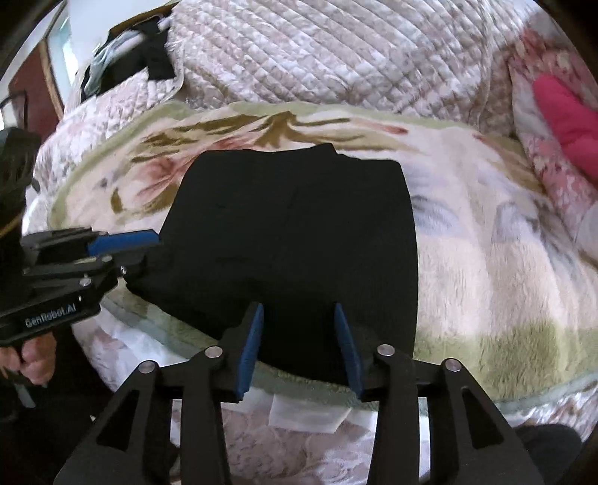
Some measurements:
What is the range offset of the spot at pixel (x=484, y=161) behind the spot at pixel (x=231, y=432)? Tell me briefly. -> 10.5 cm farther.
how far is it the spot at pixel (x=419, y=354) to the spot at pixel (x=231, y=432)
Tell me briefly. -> 12.5 cm or so.
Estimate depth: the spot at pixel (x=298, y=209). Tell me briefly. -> 16.7 cm or so.
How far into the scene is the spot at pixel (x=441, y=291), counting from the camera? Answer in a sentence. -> That's 13.3 cm.
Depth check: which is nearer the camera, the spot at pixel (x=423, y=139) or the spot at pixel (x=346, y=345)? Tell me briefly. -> The spot at pixel (x=346, y=345).
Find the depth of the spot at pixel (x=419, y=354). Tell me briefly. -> About 11.3 cm from the camera.
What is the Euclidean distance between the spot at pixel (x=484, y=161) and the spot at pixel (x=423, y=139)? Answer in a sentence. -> The distance is about 10.4 cm.
